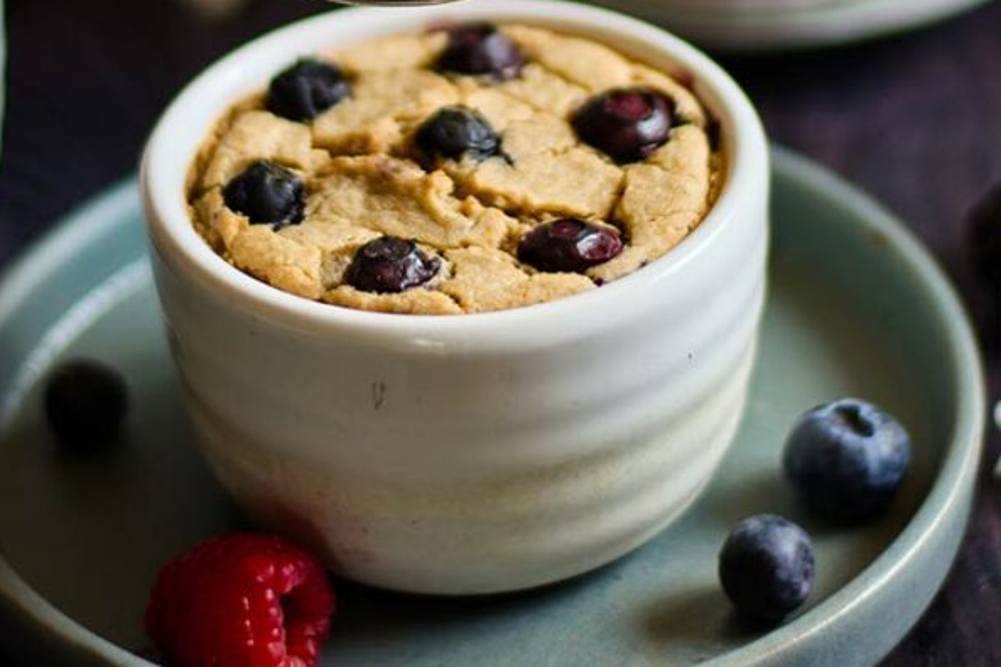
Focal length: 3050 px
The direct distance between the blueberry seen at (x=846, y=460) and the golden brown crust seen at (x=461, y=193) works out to 2.7 inches.
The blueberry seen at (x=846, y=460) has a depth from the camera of 17.7 inches.
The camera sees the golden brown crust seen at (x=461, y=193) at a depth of 17.6 inches.
